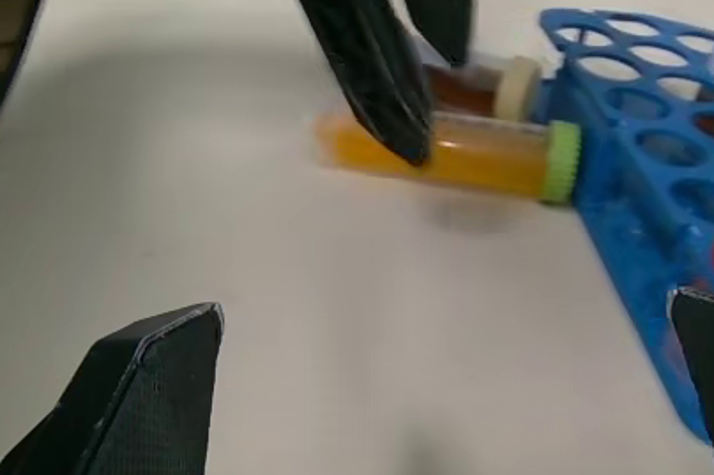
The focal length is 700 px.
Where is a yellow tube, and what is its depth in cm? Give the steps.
Position in the image: (525, 159)
Edges: (320, 142), (574, 164)
Size in pixels = √((574 − 320)² + (164 − 142)²) = 255 px
True size ≈ 10.5 cm
Distance = focal length × true size ÷ size in pixels = 700 × 10.5 ÷ 255 = 28.8 cm
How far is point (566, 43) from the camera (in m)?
0.324
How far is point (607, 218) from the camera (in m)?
0.277
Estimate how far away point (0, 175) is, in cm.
28.0
